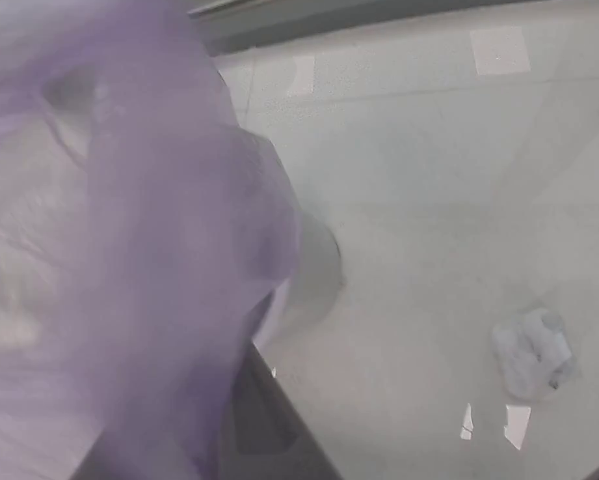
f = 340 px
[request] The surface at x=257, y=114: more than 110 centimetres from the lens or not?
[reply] No
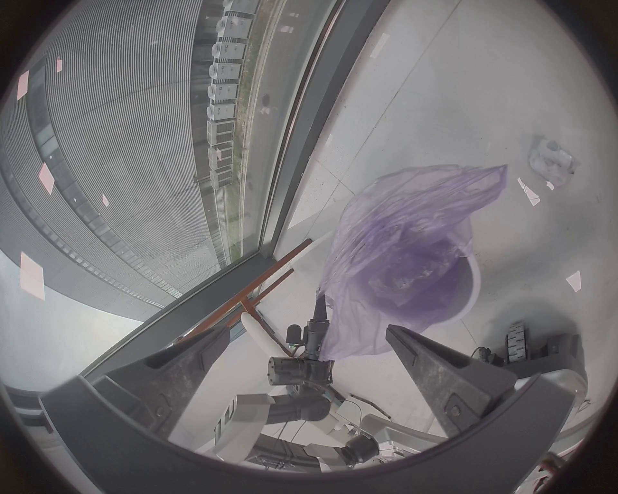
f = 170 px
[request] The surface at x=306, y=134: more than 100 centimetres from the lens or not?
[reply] No
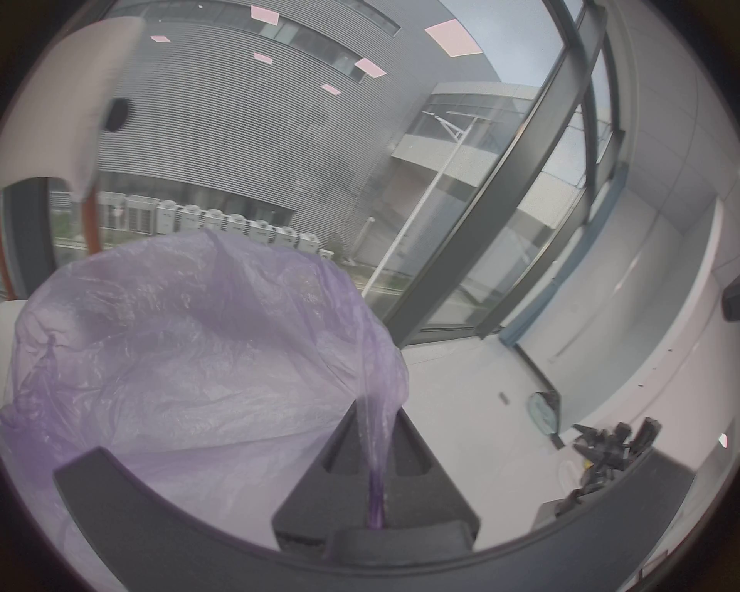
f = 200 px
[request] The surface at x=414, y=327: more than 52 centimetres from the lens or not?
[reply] Yes
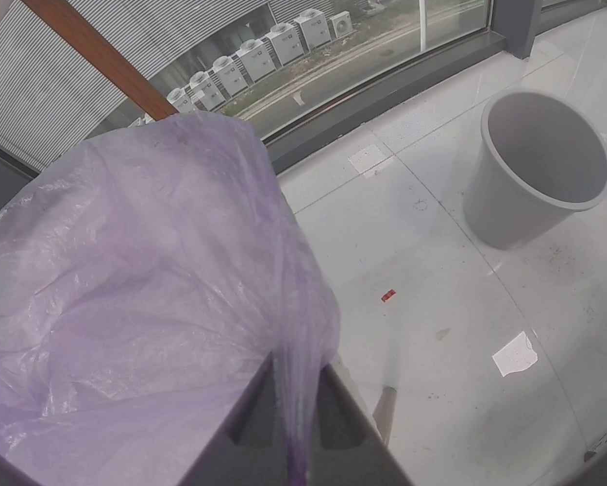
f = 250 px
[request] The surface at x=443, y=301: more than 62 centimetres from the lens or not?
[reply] No
